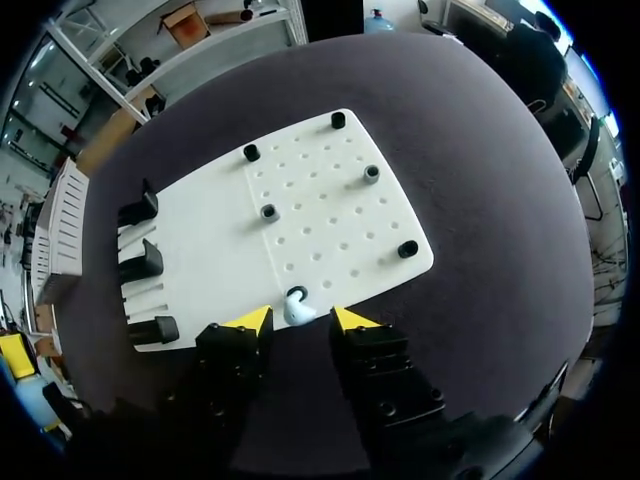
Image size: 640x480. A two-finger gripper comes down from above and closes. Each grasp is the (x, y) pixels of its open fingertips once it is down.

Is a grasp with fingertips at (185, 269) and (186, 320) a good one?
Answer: No

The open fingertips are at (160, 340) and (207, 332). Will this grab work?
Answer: Yes

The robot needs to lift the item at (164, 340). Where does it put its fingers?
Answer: [[177, 303], [181, 351]]

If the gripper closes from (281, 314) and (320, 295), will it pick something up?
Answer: Yes

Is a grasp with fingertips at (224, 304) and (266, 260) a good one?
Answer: No

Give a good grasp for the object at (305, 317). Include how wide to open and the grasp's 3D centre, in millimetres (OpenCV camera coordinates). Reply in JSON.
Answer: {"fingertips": [[274, 314], [325, 290]], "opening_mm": 37, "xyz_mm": [-5, 45, 131]}

